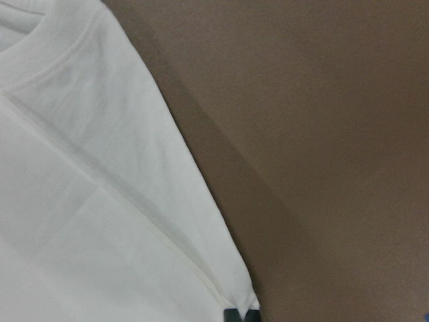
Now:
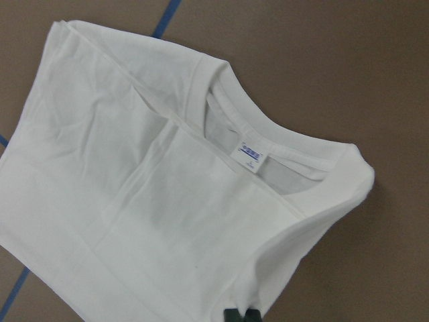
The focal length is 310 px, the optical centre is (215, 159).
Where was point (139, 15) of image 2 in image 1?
out of view
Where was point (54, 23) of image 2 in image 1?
out of view
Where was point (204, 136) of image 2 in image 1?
out of view
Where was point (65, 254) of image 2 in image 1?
out of view
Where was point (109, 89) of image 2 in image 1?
out of view
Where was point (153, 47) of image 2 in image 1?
out of view
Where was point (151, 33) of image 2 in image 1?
out of view
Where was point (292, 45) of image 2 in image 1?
out of view
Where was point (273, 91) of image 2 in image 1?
out of view
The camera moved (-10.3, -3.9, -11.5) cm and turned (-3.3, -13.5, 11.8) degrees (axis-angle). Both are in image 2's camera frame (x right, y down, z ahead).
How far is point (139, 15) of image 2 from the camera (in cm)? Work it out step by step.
In image 1: out of view, so can't triangulate
Estimated depth ≈ 32.2 cm
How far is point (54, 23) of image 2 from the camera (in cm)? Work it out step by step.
In image 1: out of view, so can't triangulate
Estimated depth ≈ 35.2 cm
